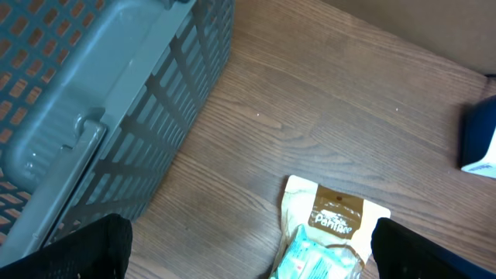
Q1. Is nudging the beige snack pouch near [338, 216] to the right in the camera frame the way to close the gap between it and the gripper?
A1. no

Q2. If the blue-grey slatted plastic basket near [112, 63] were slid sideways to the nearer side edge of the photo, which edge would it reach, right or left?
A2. left

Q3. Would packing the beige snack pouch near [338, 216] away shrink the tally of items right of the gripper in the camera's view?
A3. yes

